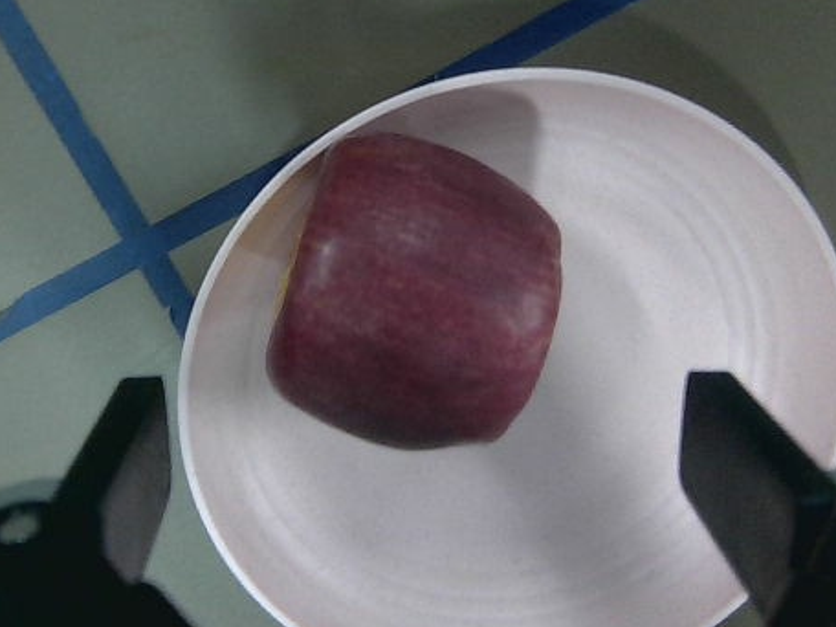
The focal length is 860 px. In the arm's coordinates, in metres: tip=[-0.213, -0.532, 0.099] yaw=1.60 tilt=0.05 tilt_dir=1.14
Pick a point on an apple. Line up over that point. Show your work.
Apple: pixel (415, 294)
Going straight down, the gripper lands at: (411, 334)
Offset right in the image ≈ 0.001 m
Offset up in the image ≈ 0.008 m
Image right, in the arm's axes = (cos(yaw), sin(yaw)) = (cos(1.60), sin(1.60)) = (-0.029, 1.000)
Image up, in the arm's axes = (-sin(yaw), cos(yaw)) = (-1.000, -0.029)
Move = offset right × image right + offset up × image up = 0.001 × (-0.029, 1.000) + 0.008 × (-1.000, -0.029) = (-0.008, 0.001) m
New position = tip + move = (-0.213, -0.532) + (-0.008, 0.001) = (-0.221, -0.531) m
Length of the move = √((-0.008)² + 0.001²) = 0.008 m
Lined up already (within 0.02 m)? 0.008 < 0.02, so yes
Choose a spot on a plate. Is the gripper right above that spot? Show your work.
Plate: pixel (675, 301)
Going straight down, the gripper lands at: (411, 334)
Offset right in the image ≈ 0.087 m
Offset up in the image ≈ -0.022 m (as if seen from straight overhead; perspective puts the point's pixel above the landing spot)
Image right, in the arm's axes = (cos(yaw), sin(yaw)) = (cos(1.60), sin(1.60)) = (-0.029, 1.000)
Image up, in the arm's axes = (-sin(yaw), cos(yaw)) = (-1.000, -0.029)
Move = offset right × image right + offset up × image up = 0.087 × (-0.029, 1.000) + (-0.022) × (-1.000, -0.029) = (0.019, 0.088) m
New position = tip + move = (-0.213, -0.532) + (0.019, 0.088) = (-0.194, -0.444) m
Length of the move = √(0.019² + 0.088²) = 0.090 m
Lined up (within 0.02 m)? 0.090 ≥ 0.02, so no
